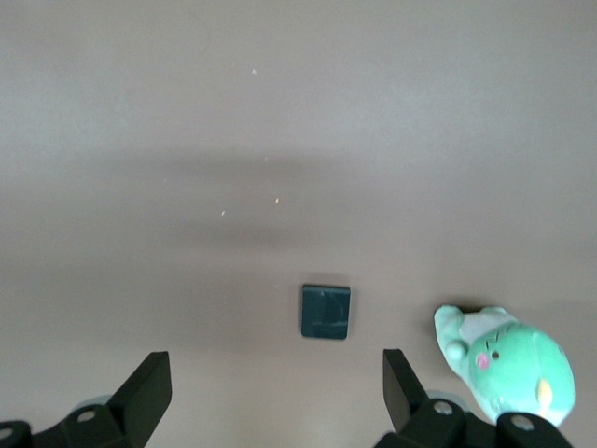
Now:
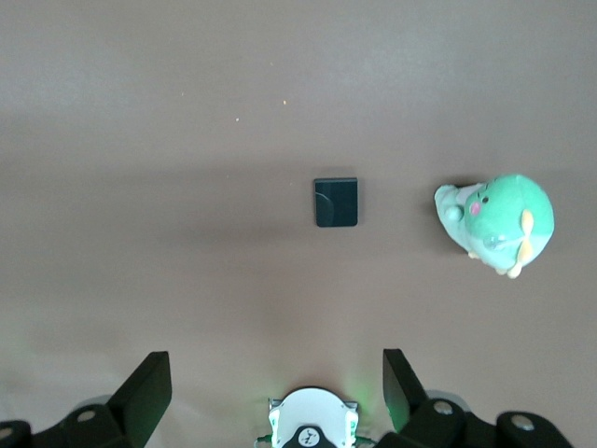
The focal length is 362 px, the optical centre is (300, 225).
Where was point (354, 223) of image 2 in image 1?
[343, 337]
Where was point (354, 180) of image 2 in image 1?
[347, 291]
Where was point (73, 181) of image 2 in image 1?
[33, 259]
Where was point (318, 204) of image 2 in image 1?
[305, 313]
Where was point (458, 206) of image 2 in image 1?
[462, 344]
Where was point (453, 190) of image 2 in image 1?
[456, 317]
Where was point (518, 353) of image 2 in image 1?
out of view
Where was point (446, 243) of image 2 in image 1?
[443, 365]
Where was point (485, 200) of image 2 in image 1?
[495, 355]
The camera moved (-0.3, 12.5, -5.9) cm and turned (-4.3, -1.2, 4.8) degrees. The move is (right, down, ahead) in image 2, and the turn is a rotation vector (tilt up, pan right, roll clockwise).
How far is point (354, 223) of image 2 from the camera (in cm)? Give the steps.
Same point in image 1: (343, 337)
Lens distortion: small
Without the rotation = (343, 337) rotated by (4.3, 1.2, -4.8) degrees = (358, 304)
Shift in y = 304 − 223 = 81 px
Pixels from centre = 304 − 225 = 79 px
Depth = (focal length × move down − pixels from centre × move ahead) / shift = (362 × 12.5 − 79 × (-5.9)) / 81 = (4525 − (-466.1)) / 81 = 4991.1 / 81 = 61.6 cm
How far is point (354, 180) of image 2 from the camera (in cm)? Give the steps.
Same point in image 1: (347, 291)
Lens distortion: small
Without the rotation = (347, 291) rotated by (4.3, 1.2, -4.8) degrees = (358, 259)
Shift in y = 259 − 180 = 79 px
Pixels from centre = 259 − 225 = 34 px
Depth = (focal length × move down − pixels from centre × move ahead) / shift = (362 × 12.5 − 34 × (-5.9)) / 79 = (4525 − (-200.6)) / 79 = 4725.6 / 79 = 59.8 cm
